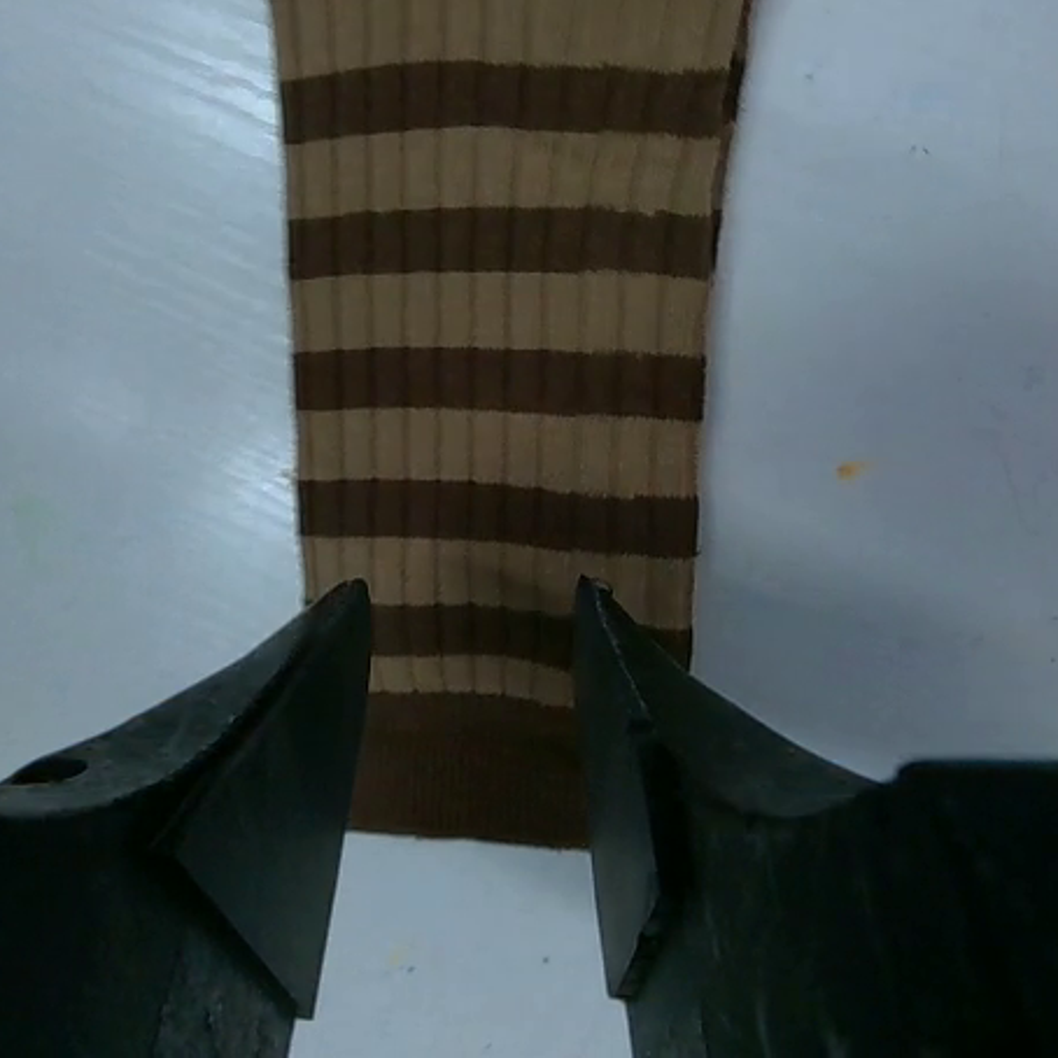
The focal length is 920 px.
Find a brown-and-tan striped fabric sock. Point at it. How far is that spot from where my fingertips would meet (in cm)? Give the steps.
Where the fingertips would meet: pixel (468, 608), depth ≈ 14.9 cm
Brown-and-tan striped fabric sock: pixel (506, 108), depth ≈ 15.6 cm
Ahead = object depth − fingertip depth = 15.6 − 14.9 = 0.7 cm
Right of the fingertips ≈ 0.6 cm
Down from the fingertips ≈ -8.4 cm
Straight-line distance = √(ahead² + right² + down²) = √(0.7² + 0.6² + (-8.4)²) = 8.5 cm
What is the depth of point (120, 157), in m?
0.178
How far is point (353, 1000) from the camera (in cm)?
21.5
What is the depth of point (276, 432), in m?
0.185
